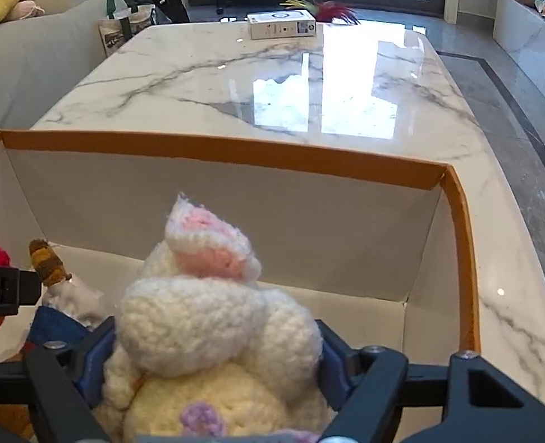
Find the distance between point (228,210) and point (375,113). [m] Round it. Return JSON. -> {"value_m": 0.30}
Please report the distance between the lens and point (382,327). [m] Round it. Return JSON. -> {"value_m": 0.26}
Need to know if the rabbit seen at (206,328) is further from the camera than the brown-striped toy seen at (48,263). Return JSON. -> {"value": false}
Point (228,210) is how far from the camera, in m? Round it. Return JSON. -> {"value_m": 0.25}
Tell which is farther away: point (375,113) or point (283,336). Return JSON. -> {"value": "point (375,113)"}
